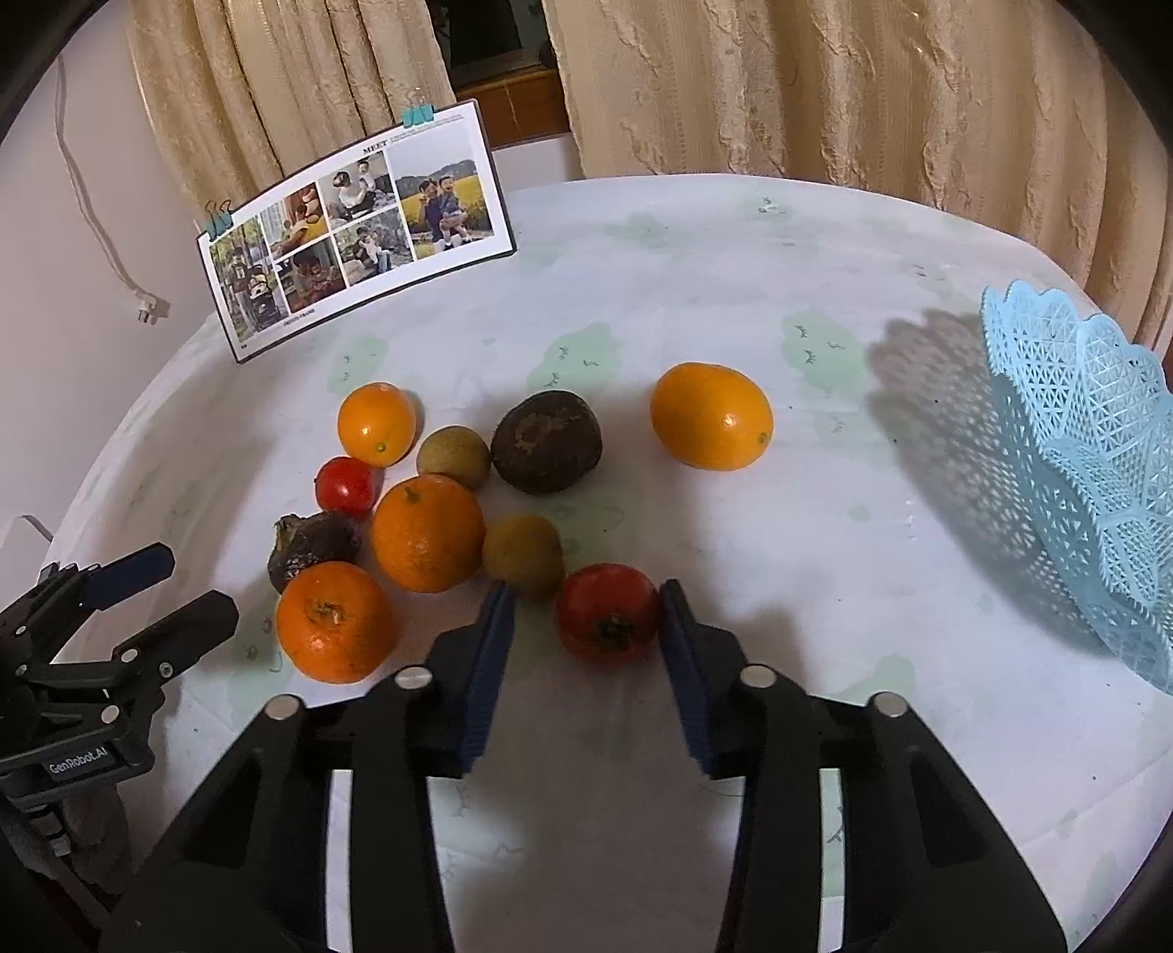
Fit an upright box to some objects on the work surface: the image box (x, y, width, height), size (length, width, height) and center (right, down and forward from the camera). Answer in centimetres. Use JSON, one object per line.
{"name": "yellow-orange lemon", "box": [650, 362, 123, 109], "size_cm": [4.2, 2.7, 3.1], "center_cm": [4.3, -1.6, 15.0]}
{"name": "brown kiwi-like fruit", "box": [490, 390, 113, 105], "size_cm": [3.7, 3.4, 2.2], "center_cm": [-1.4, -0.8, 16.3]}

